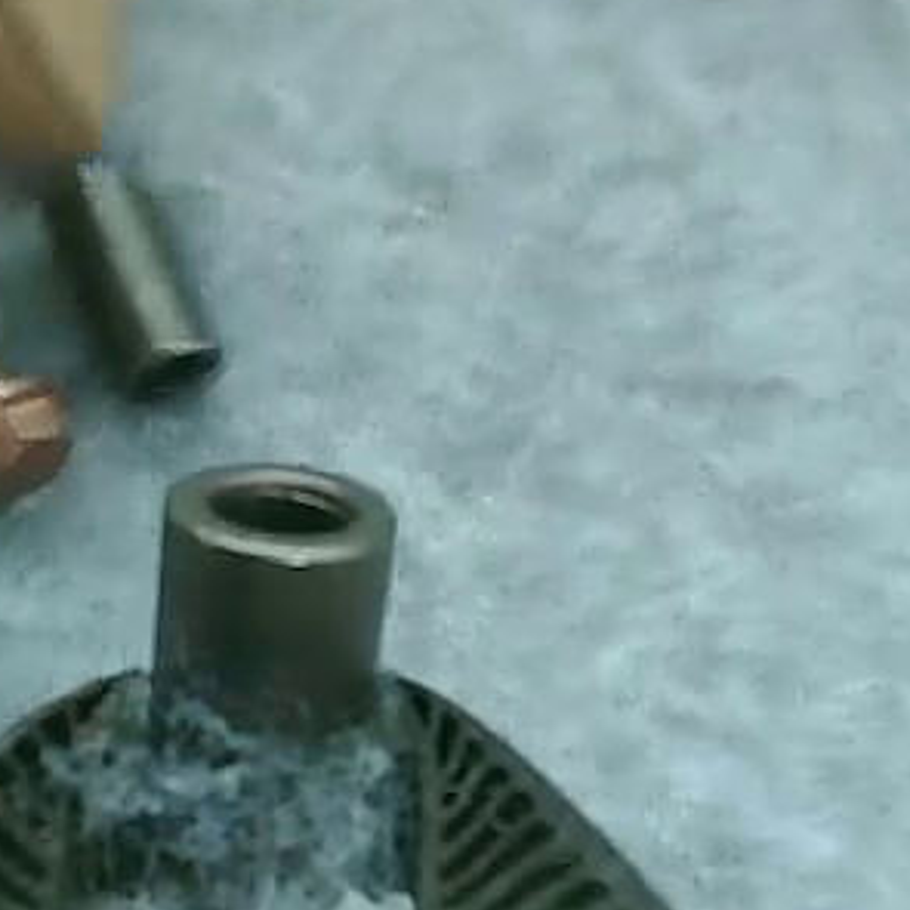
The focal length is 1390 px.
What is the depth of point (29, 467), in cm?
20.9
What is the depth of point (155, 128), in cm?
23.1
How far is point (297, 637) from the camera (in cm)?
10.4
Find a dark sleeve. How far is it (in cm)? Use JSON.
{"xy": [279, 584], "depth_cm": 10.2}
